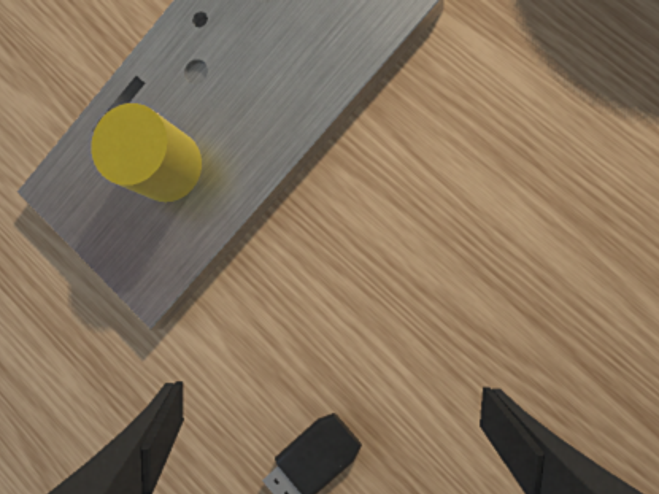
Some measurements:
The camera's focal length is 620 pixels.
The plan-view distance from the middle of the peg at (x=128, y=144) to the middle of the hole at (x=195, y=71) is 0.039m.
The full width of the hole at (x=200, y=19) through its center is 0.007m.
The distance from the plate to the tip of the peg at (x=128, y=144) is 0.032m.
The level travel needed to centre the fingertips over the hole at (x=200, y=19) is 0.154m.
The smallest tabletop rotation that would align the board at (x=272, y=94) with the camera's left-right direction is 47 degrees.
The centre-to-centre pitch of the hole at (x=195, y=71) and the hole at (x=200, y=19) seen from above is 0.021m.
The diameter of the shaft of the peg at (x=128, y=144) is 0.029m.
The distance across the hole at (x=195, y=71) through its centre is 0.010m.
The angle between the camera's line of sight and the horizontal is 78 degrees.
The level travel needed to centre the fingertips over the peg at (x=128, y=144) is 0.113m.
